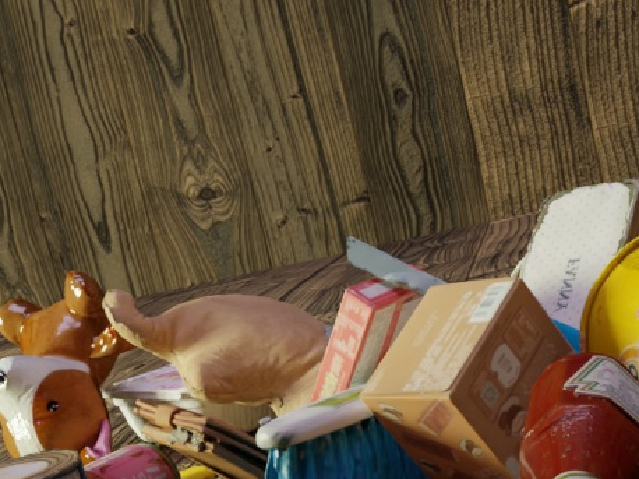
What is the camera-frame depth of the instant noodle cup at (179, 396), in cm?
116.1
